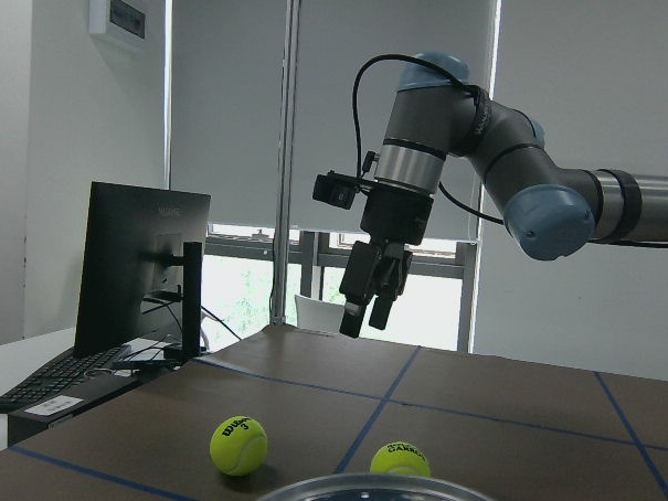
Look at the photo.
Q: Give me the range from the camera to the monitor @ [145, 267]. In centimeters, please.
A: The camera is 107.0 cm from the monitor @ [145, 267].
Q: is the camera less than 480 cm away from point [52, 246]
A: Yes
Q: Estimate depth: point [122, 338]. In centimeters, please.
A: I'd say 101.4 cm.
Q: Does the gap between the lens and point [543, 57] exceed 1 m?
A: Yes
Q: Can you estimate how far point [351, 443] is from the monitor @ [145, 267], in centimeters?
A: Approximately 59.1 cm.
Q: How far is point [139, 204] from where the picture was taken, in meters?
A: That's 1.021 m.
